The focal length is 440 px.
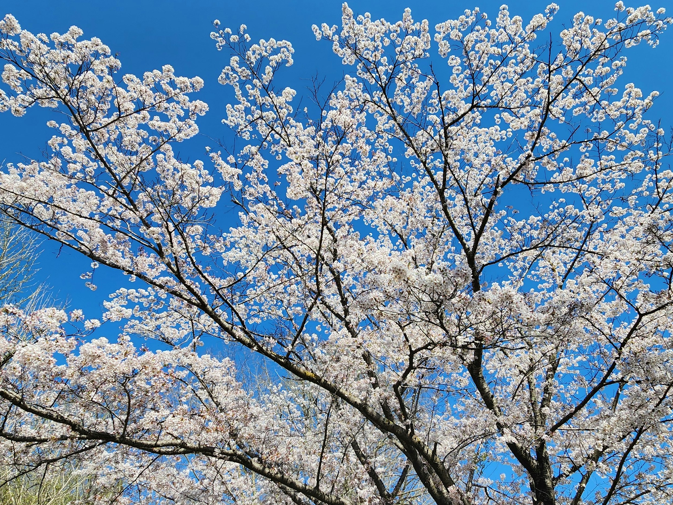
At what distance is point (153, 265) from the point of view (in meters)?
5.15

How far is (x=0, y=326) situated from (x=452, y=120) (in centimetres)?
535

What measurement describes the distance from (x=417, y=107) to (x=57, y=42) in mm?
4146

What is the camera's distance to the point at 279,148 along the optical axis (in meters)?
6.03

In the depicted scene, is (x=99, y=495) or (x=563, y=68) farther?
(x=99, y=495)

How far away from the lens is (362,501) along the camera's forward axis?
6.60 metres

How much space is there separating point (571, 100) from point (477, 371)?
3627 millimetres

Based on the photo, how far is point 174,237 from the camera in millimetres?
4469

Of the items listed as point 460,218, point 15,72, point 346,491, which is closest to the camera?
point 15,72

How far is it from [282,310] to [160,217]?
9.39 ft

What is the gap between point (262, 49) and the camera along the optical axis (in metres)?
5.55

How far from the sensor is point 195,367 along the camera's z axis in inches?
231

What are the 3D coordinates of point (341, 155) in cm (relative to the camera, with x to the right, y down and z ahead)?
(7, -115, 548)

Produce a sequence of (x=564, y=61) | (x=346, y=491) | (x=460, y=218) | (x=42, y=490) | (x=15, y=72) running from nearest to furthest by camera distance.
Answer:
(x=15, y=72) < (x=564, y=61) < (x=460, y=218) < (x=346, y=491) < (x=42, y=490)

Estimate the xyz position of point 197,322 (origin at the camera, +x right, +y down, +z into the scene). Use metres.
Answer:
(-1.75, 0.90, 5.53)

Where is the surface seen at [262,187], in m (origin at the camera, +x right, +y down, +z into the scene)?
(-0.99, -0.84, 6.04)

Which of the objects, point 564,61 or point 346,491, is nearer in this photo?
point 564,61

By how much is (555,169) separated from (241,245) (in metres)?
4.52

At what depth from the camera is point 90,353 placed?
4.45 metres

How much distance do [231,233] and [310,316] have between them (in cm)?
169

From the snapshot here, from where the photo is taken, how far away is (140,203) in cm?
450

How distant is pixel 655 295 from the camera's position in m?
5.05

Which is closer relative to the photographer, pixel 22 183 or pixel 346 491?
pixel 22 183
